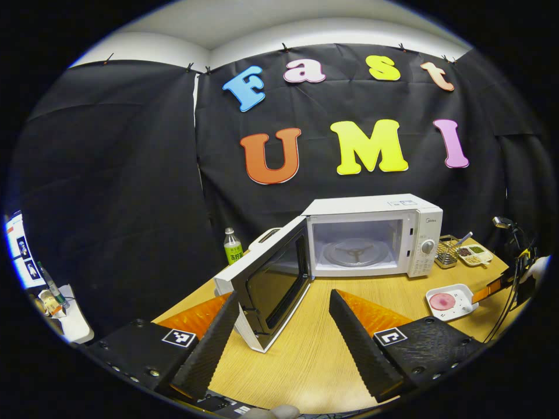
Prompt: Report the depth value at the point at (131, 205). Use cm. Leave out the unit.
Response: 63.0

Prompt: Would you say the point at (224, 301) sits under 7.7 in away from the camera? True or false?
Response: true

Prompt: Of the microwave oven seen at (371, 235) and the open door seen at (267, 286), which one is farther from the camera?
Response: microwave oven

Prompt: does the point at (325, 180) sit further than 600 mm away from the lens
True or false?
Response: true

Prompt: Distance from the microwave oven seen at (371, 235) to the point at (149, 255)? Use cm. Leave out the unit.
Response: 96.2

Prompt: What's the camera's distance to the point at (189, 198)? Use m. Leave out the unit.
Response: 0.833

